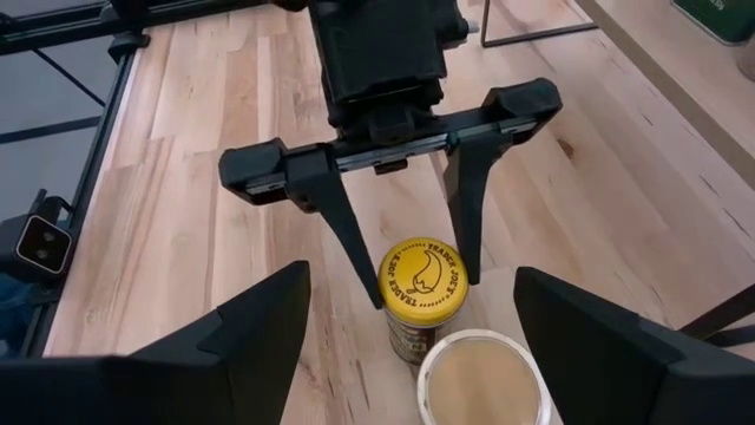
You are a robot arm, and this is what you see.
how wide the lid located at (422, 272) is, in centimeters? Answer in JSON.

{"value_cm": 4.7}

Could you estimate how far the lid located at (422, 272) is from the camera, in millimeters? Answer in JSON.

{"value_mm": 204}

